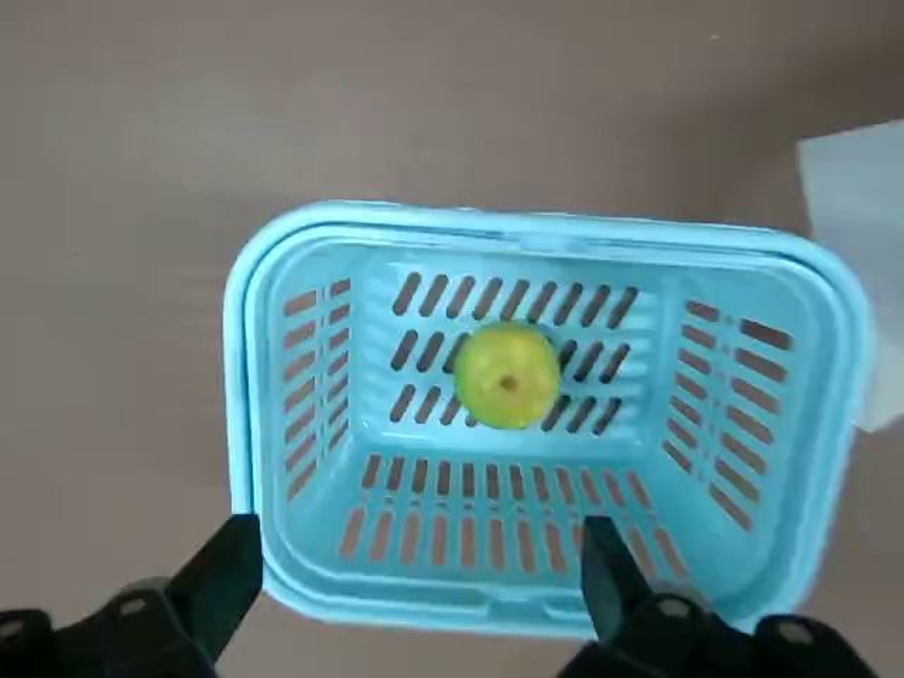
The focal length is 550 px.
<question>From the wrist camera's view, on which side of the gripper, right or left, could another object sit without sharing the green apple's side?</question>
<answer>left</answer>
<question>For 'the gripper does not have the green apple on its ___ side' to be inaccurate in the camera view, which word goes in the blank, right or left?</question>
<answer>right</answer>
